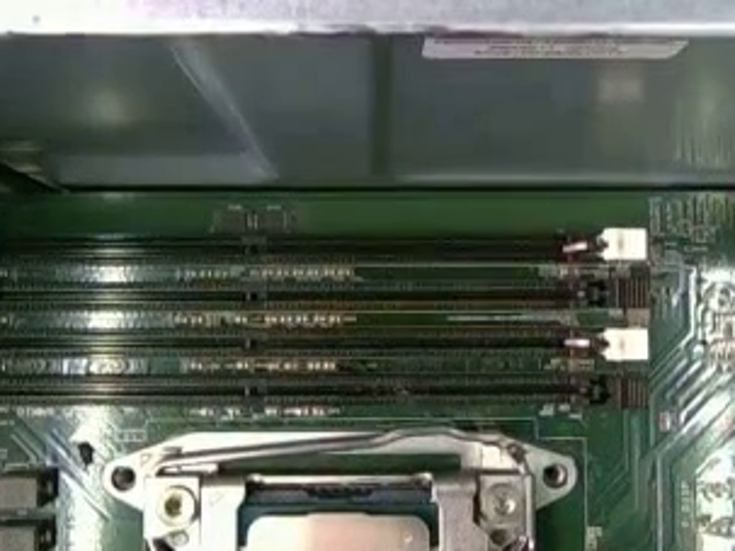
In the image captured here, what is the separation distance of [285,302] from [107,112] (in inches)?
2.64

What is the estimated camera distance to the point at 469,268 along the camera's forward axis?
21.2cm

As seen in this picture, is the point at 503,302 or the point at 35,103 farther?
the point at 503,302

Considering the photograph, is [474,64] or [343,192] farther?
[343,192]

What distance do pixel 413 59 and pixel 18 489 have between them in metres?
0.141

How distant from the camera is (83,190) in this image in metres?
0.217

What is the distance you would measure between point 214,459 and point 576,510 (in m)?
0.079

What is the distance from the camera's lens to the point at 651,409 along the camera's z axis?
0.697ft

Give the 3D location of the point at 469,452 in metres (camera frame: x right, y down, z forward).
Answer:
(0.022, 0.038, 0.210)

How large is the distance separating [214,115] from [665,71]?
0.071 metres

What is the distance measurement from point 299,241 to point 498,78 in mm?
95

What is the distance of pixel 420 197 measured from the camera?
208 mm

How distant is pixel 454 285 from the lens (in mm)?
212

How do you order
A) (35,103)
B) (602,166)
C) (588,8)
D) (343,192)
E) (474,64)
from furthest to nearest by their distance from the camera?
(343,192), (602,166), (35,103), (474,64), (588,8)

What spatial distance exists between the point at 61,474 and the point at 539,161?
0.123m

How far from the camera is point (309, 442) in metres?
0.210

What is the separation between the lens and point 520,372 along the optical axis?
8.29 inches

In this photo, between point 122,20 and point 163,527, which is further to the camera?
point 163,527

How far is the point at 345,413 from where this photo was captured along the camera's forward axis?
213 mm

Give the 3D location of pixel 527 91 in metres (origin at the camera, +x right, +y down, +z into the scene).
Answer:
(0.022, -0.026, 0.132)

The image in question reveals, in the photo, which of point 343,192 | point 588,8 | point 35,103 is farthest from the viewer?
point 343,192

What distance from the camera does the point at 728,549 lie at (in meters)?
0.211

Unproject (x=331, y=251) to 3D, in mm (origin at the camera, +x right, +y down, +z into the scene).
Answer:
(-8, -5, 211)
